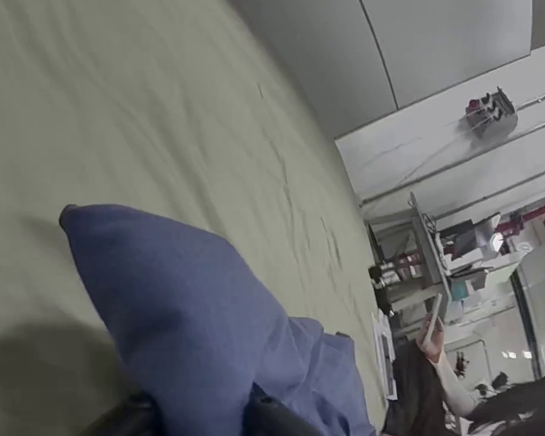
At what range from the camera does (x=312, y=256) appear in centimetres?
39.0

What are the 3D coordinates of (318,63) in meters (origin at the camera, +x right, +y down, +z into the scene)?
(0.258, -0.787, 1.597)

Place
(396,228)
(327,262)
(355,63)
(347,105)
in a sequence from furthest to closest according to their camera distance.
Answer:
(396,228)
(347,105)
(355,63)
(327,262)

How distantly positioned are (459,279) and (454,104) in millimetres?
1415

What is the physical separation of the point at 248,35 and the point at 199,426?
65.8 cm

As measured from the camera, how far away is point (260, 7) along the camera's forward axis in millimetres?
1269

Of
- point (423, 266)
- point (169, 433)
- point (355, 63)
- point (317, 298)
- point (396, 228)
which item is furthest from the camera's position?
point (396, 228)

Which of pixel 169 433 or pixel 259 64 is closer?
pixel 169 433

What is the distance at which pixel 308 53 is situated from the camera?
1532 millimetres

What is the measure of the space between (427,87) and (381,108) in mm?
331

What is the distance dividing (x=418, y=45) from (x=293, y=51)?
715 mm

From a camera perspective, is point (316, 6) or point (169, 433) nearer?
point (169, 433)

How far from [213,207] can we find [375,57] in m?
1.755

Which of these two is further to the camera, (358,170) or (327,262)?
(358,170)

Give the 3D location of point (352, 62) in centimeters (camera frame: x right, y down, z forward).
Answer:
(44.5, -81.6, 162.9)

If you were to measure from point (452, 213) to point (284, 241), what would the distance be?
2662 mm

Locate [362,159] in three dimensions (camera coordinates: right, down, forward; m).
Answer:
(0.771, -0.495, 2.753)

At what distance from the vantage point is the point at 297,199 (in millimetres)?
411

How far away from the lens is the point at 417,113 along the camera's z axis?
264.5 cm

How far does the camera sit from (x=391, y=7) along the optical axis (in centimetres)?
135.8

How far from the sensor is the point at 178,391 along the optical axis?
0.072 meters

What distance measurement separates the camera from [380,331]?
0.781 meters

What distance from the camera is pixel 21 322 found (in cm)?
7.6
